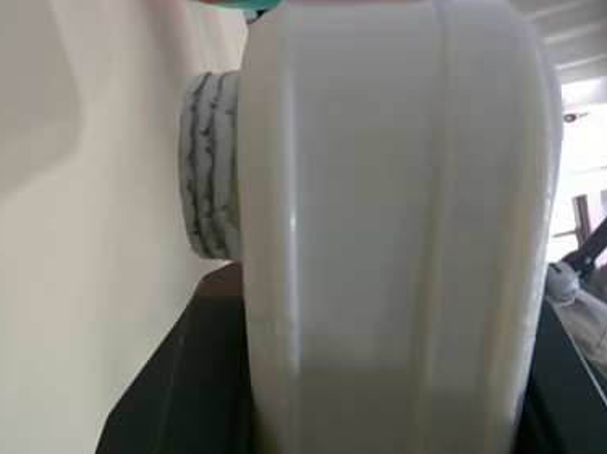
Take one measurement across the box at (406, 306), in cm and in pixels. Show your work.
Physical span ≈ 2.6 cm
Opposite edges: (246, 306), (539, 306)
Span in pixels = 539 - 246 = 293 px
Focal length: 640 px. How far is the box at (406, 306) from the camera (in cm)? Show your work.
Depth = focal length × physical span / span in pixels = 640 × 2.6 / 293 = 5.7 cm
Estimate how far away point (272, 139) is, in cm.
5.6
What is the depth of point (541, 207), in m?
0.055
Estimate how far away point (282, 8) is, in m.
0.062
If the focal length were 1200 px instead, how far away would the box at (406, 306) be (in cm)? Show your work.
Depth = focal length × physical span / span in pixels = 1200 × 2.6 / 293 = 10.6 cm
